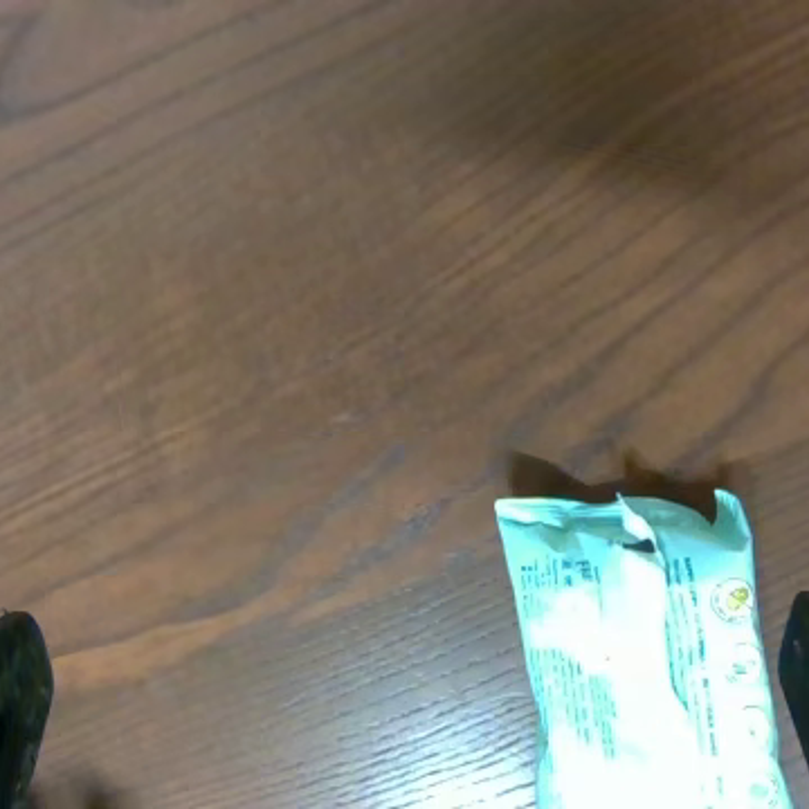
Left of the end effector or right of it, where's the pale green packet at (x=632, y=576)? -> Right.
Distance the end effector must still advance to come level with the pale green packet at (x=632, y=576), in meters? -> 0.105 m.
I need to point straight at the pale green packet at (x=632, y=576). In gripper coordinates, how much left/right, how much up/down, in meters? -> 0.070 m to the right, then 0.067 m down.
